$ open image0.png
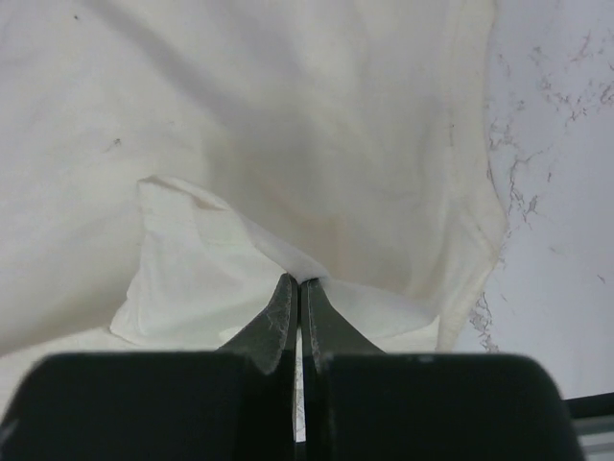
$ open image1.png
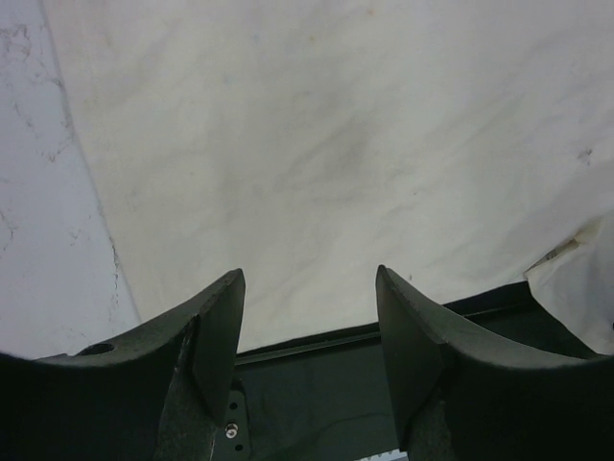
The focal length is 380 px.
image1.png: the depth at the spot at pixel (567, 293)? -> 0.38 metres
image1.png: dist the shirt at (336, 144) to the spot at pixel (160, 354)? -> 0.25 metres
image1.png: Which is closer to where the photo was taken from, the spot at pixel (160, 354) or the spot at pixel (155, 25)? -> the spot at pixel (160, 354)
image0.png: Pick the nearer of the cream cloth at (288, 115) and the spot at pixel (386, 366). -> the spot at pixel (386, 366)
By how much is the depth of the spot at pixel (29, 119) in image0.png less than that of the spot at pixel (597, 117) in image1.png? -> 0.10 metres
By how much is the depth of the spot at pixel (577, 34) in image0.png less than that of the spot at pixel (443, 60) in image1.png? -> 0.06 metres
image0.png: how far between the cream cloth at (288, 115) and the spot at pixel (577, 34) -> 0.19 metres
